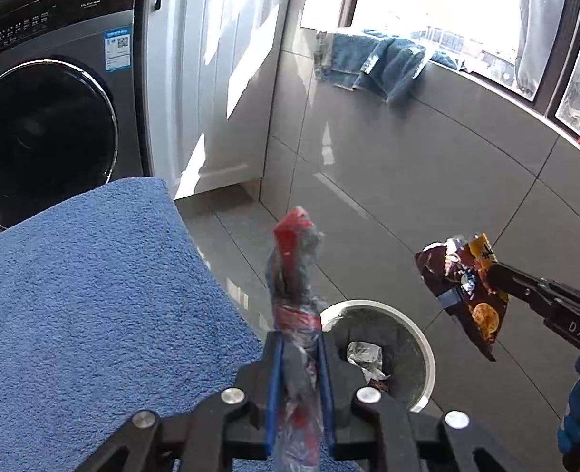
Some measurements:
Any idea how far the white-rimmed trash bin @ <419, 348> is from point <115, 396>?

My estimate is 50.2 centimetres.

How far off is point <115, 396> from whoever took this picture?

17.4 centimetres from the camera.

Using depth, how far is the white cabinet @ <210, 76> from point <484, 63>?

69.9 centimetres or so.

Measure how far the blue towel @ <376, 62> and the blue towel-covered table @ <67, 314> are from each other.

roughly 64.1 centimetres

